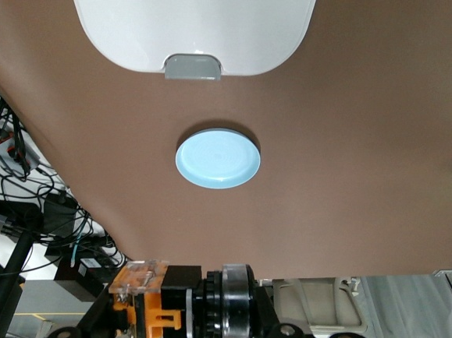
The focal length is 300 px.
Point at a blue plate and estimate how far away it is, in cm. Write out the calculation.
Pixel: (218, 158)
Endpoints: (176, 158), (260, 158)
Size in the image = 260 - 176 = 84 px
True size ~ 18.6 cm
Depth = focal length * true size / size in the image = 300 * 18.6 / 84 = 66.4 cm
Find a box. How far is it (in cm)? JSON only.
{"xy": [193, 31], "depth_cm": 31.9}
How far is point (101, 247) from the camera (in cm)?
103.5
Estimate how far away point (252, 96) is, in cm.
55.5
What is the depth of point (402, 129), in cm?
59.9
